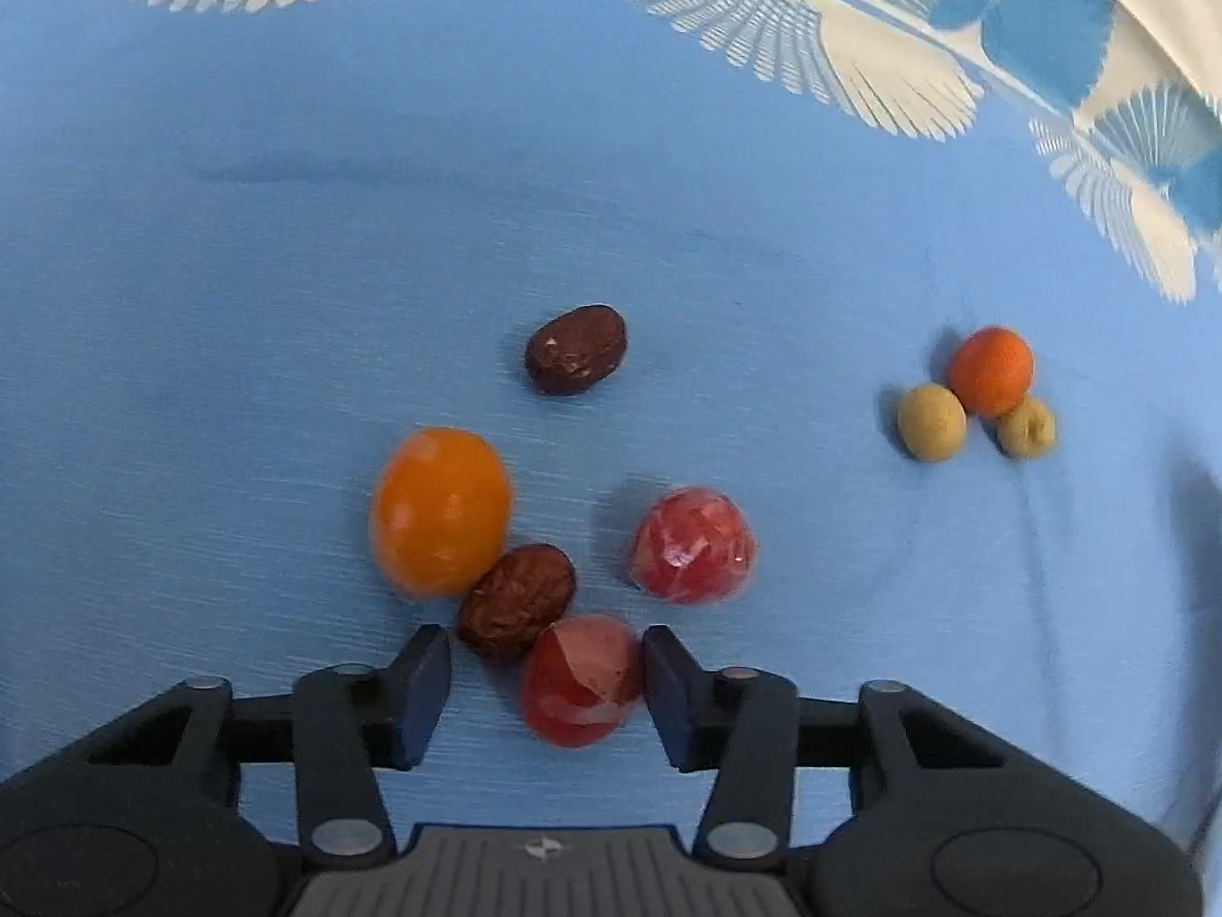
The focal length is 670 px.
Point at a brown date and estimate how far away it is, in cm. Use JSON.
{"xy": [517, 599], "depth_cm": 16.0}
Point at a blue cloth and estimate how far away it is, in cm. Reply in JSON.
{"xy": [209, 328], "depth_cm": 18.1}
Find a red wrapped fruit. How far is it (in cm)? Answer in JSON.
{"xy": [579, 680], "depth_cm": 13.9}
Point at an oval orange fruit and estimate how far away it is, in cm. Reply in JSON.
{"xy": [441, 509], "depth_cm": 15.3}
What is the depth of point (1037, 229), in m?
0.287
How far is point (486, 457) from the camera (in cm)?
16.0
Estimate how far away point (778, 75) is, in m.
0.275
